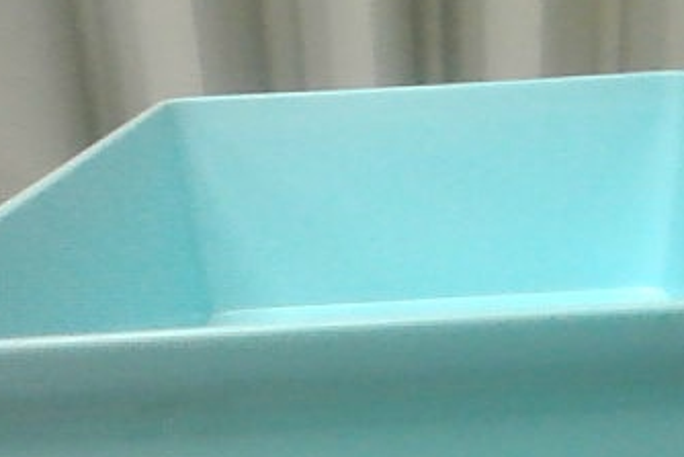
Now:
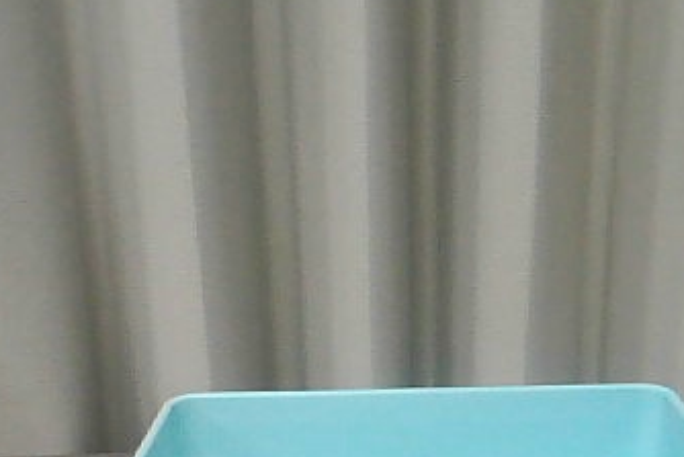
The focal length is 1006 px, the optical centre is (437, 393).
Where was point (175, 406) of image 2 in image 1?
[159, 111]
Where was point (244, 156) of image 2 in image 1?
out of view
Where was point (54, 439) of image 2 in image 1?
hidden
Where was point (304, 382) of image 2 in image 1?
hidden
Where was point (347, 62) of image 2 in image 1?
out of view
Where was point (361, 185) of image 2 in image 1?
out of view
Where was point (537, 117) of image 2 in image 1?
out of view
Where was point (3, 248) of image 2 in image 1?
out of view
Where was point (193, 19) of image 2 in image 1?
out of view
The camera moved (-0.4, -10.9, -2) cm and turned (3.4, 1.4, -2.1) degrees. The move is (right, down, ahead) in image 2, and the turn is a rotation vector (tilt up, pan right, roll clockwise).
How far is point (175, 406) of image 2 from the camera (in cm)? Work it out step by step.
Same point in image 1: (159, 111)
Lens distortion: small
Corrected for the turn = (159, 111) rotated by (-3.4, -1.4, 2.1) degrees = (146, 162)
Shift in y = 162 - 406 = -244 px
Pixels from centre = 162 - 393 = -231 px
Depth = (focal length * move down - pixels from centre * move ahead) / shift = (1006 * (-10.9) - (-231) * (-2)) / (-244) = (-10965.4 - 462) / (-244) = -11427.4 / (-244) = 46.8 cm
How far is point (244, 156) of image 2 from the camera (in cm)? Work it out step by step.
Same point in image 1: out of view, so can't triangulate
Depth: about 64.8 cm
